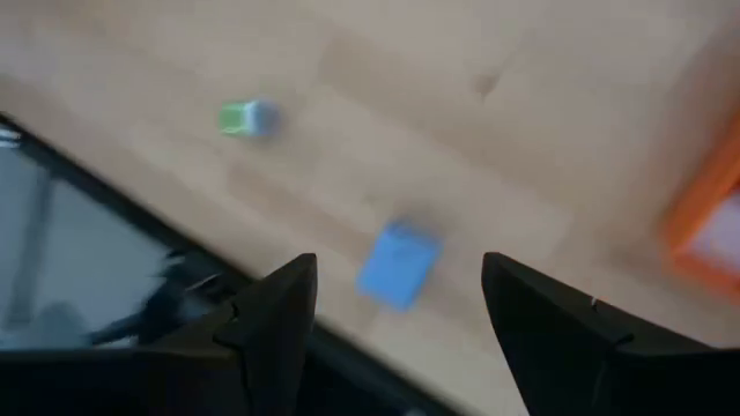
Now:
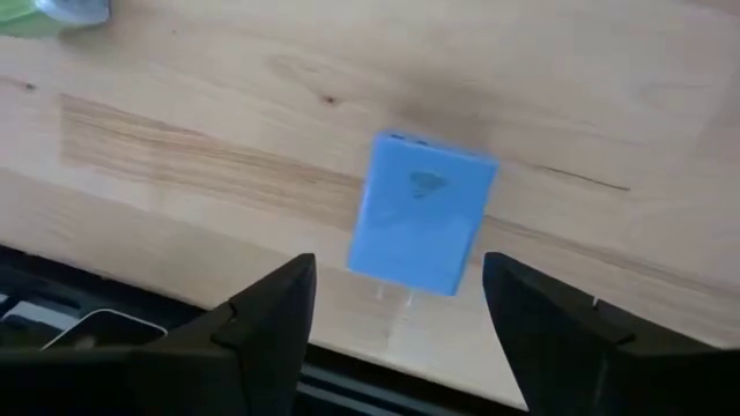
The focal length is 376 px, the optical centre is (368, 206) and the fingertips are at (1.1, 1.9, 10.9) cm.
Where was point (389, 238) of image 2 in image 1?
[379, 274]
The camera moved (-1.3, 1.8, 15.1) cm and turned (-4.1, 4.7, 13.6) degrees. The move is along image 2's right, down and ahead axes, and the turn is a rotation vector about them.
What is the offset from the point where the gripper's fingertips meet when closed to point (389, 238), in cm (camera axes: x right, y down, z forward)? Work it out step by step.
In image 1: (379, 274)
Lens distortion: small
Corrected for the turn = (379, 274) rotated by (4.1, -4.7, -13.6) degrees = (361, 246)
Shift in x = 361 − 389 = -28 px
Pixels from centre = 361 − 368 = -7 px
Depth = (focal length × move right − pixels from centre × move ahead) ÷ shift = (376 × (-1.3) − (-7) × 15.1) ÷ (-28) = (-488.8 − (-105.7)) ÷ (-28) = -383.1 ÷ (-28) = 13.7 cm
Right of the camera = (x − centre x) × depth ÷ focal length = (389 − 368) × 13.7 ÷ 376 = 0.8 cm
Down from the camera = (y − centre y) × depth ÷ focal length = (238 − 206) × 13.7 ÷ 376 = 1.2 cm
From the fingertips = (right, down, depth) − fingertips = (0.8, 1.2, 13.7) − (1.1, 1.9, 10.9) = (-0.3, -0.7, 2.8) cm
Between the fingers? no
